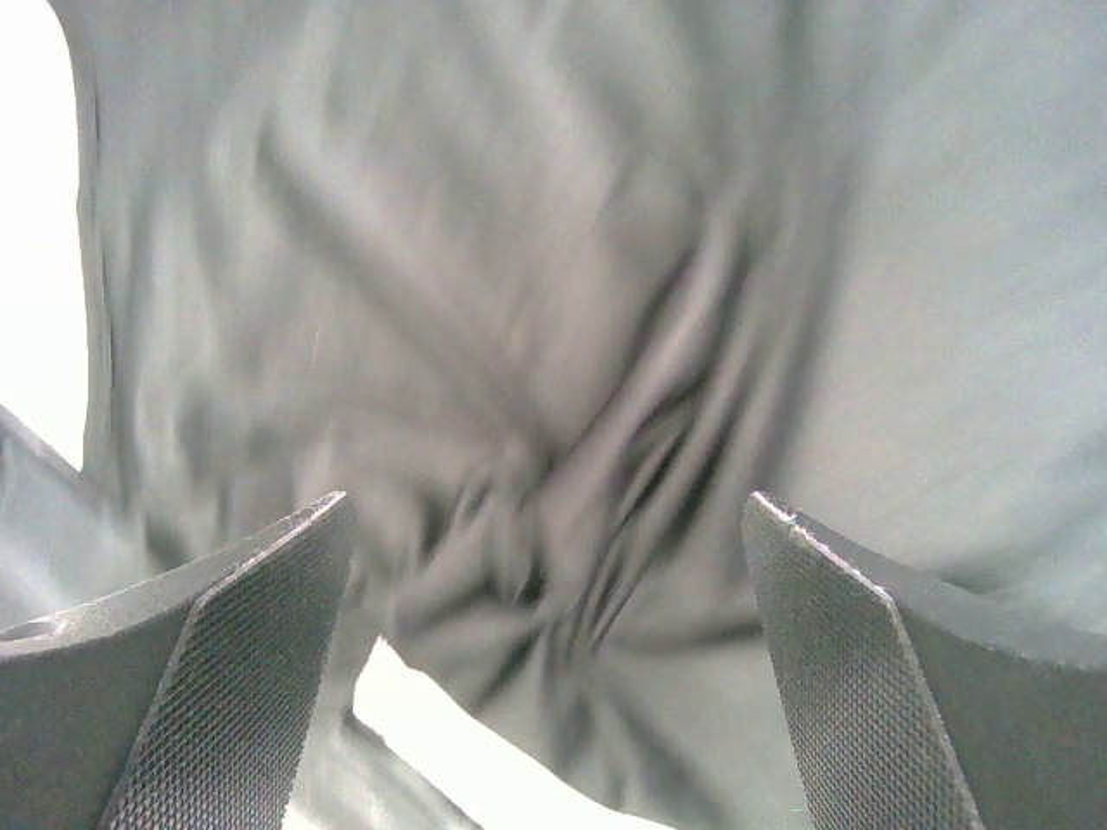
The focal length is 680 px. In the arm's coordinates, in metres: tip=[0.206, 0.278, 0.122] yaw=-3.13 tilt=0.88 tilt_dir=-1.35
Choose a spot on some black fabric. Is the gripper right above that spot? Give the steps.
Black fabric: pixel (550, 277)
Where the gripper would land: (623, 467)
Gap right in the image ≈ -0.028 m
Gap up in the image ≈ 0.072 m
Image right, in the arm's axes = (cos(yaw), sin(yaw)) = (cos(-3.13), sin(-3.13)) = (-1.000, -0.012)
Image up, in the arm's axes = (-sin(yaw), cos(yaw)) = (0.012, -1.000)
Move = gap right * image right + gap up * image up = -0.028 * (-1.000, -0.012) + 0.072 * (0.012, -1.000) = (0.029, -0.072) m
Target = tip + move = (0.206, 0.278) + (0.029, -0.072) = (0.235, 0.206) m
Length of the move = sqrt(0.029^2 + (-0.072)^2) = 0.078 m
Lined up (within 0.02 m)? 0.078 >= 0.02, so no
